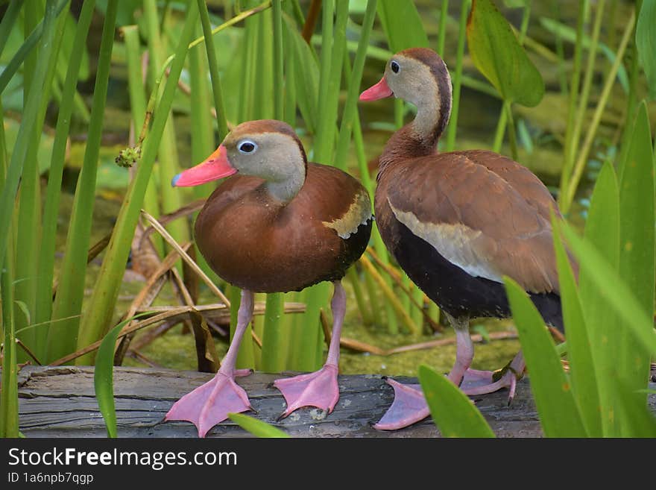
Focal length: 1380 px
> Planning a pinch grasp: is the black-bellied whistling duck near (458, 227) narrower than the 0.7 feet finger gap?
Yes.
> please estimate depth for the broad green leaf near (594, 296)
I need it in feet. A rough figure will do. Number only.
4
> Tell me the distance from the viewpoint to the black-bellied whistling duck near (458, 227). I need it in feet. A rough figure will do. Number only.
4
